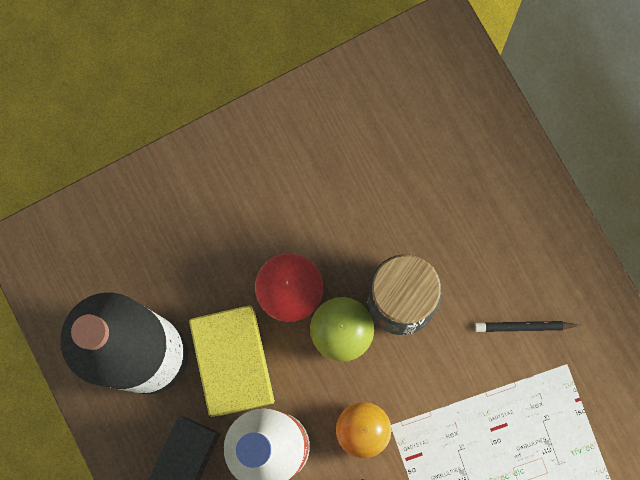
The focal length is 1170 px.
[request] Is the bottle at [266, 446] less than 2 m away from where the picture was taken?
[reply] yes
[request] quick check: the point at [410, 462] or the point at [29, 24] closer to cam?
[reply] the point at [410, 462]
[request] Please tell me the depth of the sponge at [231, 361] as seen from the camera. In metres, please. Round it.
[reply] about 1.3 m
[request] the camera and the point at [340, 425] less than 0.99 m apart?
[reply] no
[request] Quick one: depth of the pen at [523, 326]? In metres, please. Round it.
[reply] about 1.3 m
